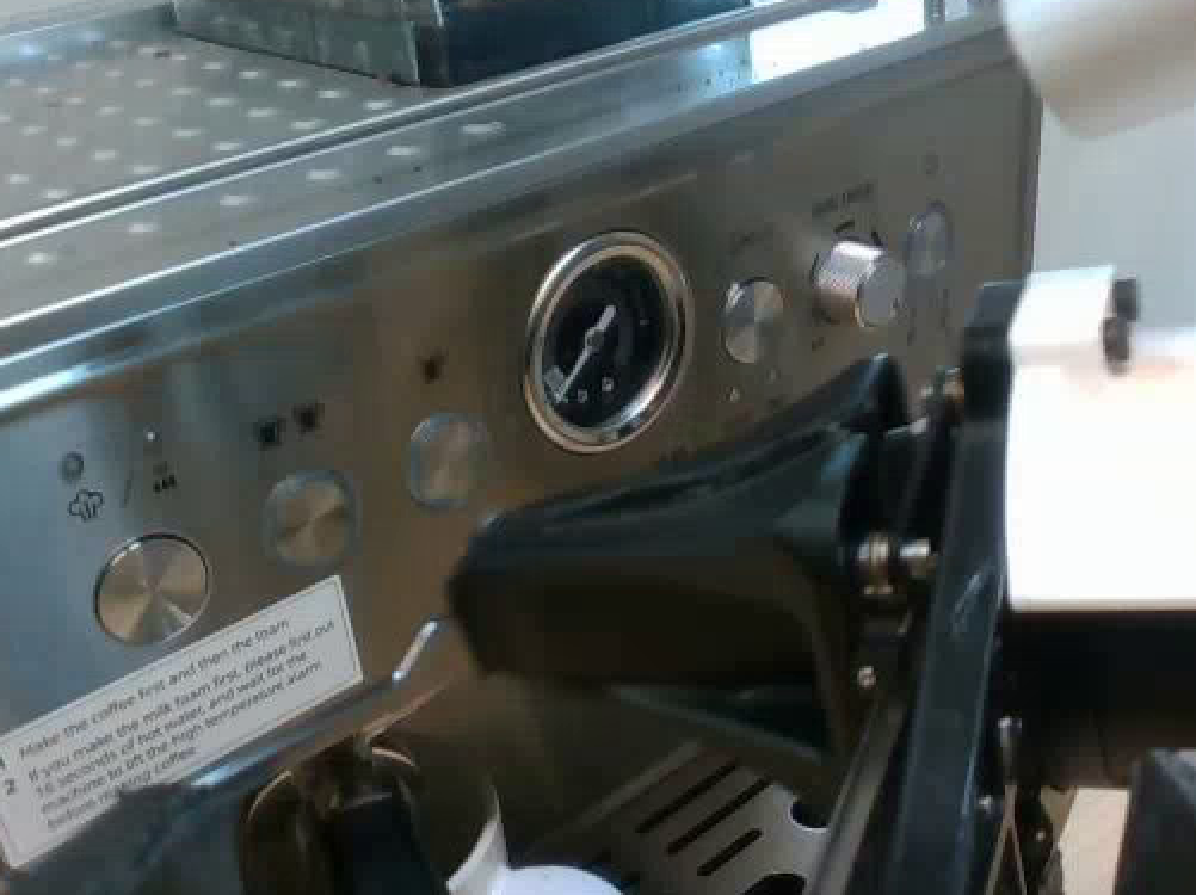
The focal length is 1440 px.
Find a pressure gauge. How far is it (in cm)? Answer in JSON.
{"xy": [607, 337], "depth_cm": 29.6}
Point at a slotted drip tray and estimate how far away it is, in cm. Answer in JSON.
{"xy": [707, 850], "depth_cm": 48.9}
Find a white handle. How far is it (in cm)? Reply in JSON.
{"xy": [564, 893], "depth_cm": 36.4}
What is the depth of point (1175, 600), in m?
0.161
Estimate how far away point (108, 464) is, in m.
0.228
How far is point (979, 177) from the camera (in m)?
0.363
